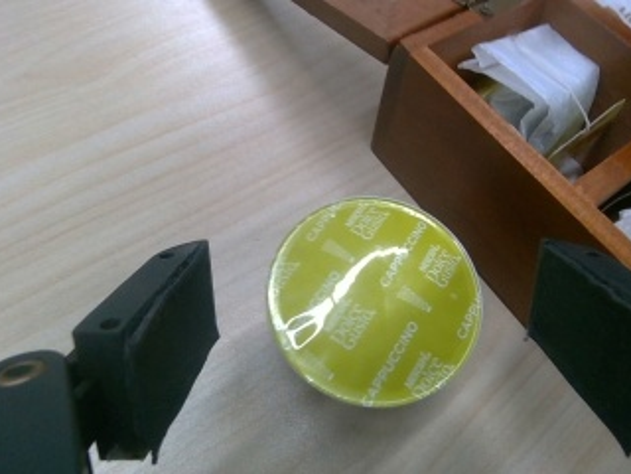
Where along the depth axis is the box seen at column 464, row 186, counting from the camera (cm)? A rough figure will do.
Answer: 13 cm
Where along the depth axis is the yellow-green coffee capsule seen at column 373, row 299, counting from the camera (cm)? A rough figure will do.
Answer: 10 cm
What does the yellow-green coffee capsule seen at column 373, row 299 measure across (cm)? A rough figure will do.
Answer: 5 cm
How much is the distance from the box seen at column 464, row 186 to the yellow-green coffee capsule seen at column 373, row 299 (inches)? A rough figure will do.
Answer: 2 in
